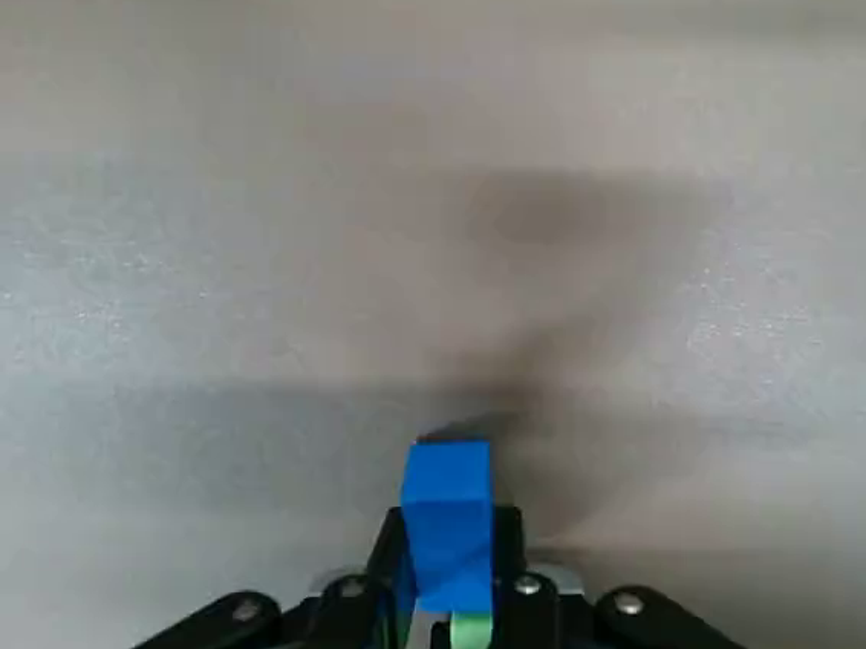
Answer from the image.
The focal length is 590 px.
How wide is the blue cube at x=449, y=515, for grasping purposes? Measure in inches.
Approx. 0.7 in.

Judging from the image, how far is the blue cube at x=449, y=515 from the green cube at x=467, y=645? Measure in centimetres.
Approx. 3.9 cm.

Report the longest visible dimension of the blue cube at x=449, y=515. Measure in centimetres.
Approx. 3.9 cm.

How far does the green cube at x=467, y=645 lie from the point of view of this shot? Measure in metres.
Approx. 0.138 m.

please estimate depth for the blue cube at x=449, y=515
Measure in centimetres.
Approx. 12.3 cm.

